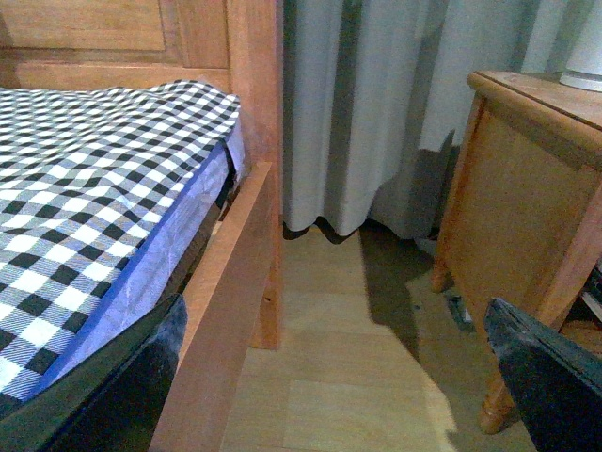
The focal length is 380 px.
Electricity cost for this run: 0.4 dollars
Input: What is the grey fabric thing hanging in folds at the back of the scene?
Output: It is a curtain.
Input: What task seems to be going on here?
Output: No clear task can be seen, as the gripper is open and holding nothing in what looks like a bedroom.
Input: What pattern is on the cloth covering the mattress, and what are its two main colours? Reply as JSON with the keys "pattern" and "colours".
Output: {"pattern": "checked", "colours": ["black", "white"]}
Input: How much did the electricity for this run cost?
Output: The electricity for this run cost 0.4 dollars.
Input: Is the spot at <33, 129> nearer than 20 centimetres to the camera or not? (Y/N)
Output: N.
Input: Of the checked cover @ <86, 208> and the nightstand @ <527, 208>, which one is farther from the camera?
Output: nightstand
